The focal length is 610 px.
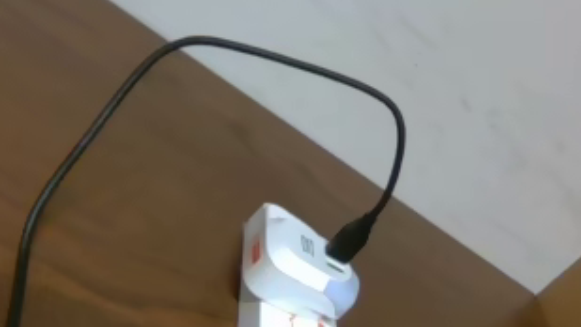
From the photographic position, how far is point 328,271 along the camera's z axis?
35.0cm

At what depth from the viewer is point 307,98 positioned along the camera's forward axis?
0.631m

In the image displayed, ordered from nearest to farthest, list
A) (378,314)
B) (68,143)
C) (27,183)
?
(27,183)
(68,143)
(378,314)

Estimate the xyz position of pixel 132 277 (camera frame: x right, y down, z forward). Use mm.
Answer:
(-85, 62, 336)

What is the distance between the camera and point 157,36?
1.941 ft

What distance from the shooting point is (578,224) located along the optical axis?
715 millimetres

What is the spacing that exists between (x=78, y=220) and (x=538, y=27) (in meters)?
0.470

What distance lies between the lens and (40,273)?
30.1cm

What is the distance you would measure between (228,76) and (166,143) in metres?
0.176

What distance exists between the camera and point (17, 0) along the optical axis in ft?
1.591

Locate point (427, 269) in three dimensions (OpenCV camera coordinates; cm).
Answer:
(13.7, 10.5, 58.9)

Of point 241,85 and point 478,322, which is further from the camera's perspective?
point 241,85

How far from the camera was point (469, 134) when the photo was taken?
2.135ft

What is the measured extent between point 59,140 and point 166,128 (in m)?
0.101

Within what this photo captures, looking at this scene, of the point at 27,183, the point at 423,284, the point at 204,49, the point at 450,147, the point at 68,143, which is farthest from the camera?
the point at 450,147

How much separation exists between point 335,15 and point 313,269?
12.38 inches

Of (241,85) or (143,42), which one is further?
(241,85)

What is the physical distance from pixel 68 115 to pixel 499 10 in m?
0.402

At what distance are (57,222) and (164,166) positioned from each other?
4.52 inches

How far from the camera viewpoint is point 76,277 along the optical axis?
0.312m

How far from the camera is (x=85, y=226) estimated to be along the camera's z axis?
0.345 meters

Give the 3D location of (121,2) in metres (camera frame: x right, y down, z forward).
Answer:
(-0.149, -0.142, 0.579)

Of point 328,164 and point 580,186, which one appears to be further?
point 580,186
